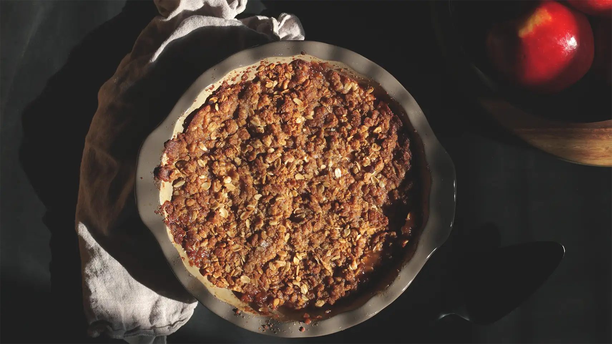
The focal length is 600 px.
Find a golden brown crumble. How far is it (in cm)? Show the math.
Location: (289, 186)
Edge pixels: (174, 236), (407, 135)
Apparent size = √((407 - 174)² + (236 - 135)²) = 254 px
Actual size ≈ 22.3 cm
Distance from the camera = focal length · actual size / apparent size = 600 · 22.3 / 254 = 52.7 cm
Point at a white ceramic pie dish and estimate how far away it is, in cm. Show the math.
Location: (355, 68)
Edge pixels: (137, 175), (453, 198)
Apparent size = √((453 - 137)² + (198 - 175)²) = 317 px
Actual size ≈ 26.8 cm
Distance from the camera = focal length · actual size / apparent size = 600 · 26.8 / 317 = 50.7 cm
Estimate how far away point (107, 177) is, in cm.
54.9
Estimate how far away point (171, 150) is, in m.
0.507
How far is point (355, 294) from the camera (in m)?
0.541
